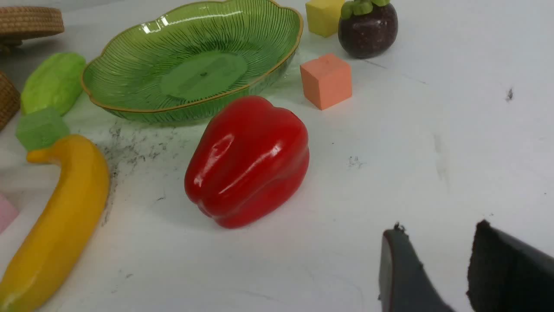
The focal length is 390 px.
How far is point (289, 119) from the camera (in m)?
0.266
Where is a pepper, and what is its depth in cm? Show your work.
Position in the image: (247, 169)
Edges: (220, 225), (276, 107)
Span in pixels = sqrt((276 - 220)^2 + (225 - 107)^2) = 131 px
Real span: about 9.0 cm
Depth = focal length * real span / span in pixels = 390 * 9.0 / 131 = 26.8 cm
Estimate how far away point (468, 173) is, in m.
0.289
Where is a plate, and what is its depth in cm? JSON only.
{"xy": [197, 59], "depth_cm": 50.4}
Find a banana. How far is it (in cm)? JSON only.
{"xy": [45, 259], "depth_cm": 26.4}
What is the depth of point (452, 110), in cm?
34.5
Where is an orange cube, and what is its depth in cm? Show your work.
Position in the image: (326, 72)
Edges: (304, 90), (351, 72)
Span in pixels = sqrt((351 - 304)^2 + (90 - 72)^2) = 50 px
Real span: about 4.9 cm
Depth = focal length * real span / span in pixels = 390 * 4.9 / 50 = 38.2 cm
